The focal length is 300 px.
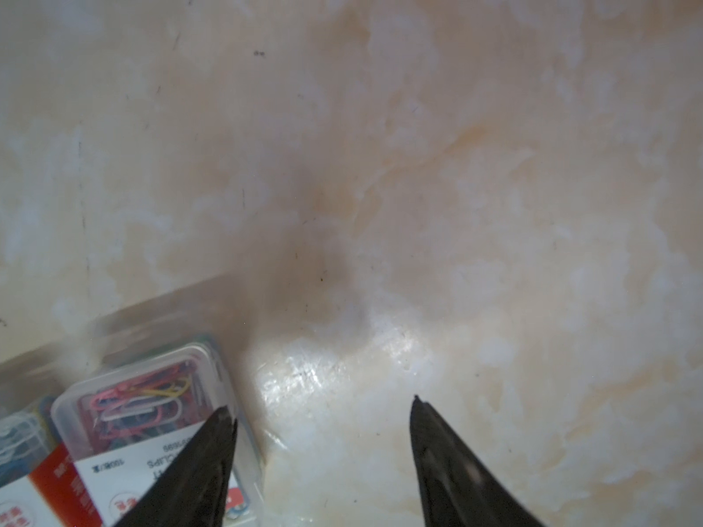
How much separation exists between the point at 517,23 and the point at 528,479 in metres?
0.19

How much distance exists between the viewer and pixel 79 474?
3.97 inches

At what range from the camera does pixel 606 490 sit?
163 mm

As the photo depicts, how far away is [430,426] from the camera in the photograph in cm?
8.4

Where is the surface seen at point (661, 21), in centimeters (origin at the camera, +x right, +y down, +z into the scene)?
(11.8, -8.7, 12.4)

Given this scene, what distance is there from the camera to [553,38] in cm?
11.7

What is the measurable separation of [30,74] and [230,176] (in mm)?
73

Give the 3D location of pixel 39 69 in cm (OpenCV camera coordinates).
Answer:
(-10.7, -6.2, 8.9)

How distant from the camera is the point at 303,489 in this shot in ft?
0.45

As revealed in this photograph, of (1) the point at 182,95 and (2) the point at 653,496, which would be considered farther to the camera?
(2) the point at 653,496

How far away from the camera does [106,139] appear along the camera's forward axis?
96 millimetres

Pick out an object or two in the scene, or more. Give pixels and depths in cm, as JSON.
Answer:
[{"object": "end case", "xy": [147, 397], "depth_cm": 9.4}]

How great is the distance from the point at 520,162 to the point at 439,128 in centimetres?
3.6

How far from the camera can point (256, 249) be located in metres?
0.11

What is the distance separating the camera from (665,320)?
0.15 meters

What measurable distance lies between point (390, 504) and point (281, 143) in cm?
15.9

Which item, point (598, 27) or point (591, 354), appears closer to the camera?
point (598, 27)
